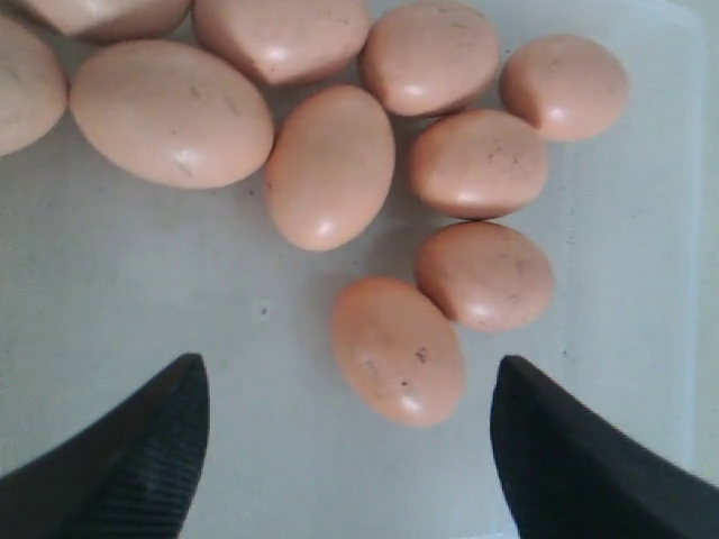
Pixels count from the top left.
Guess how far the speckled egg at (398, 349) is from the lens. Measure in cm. Roughly 18.4 cm
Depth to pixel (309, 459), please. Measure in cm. Roughly 22.1 cm
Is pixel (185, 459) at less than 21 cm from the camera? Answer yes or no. Yes
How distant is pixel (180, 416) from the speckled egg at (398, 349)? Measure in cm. Roughly 9.7 cm
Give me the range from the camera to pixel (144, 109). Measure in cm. Roughly 15.1 cm
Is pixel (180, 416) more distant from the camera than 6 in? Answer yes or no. No
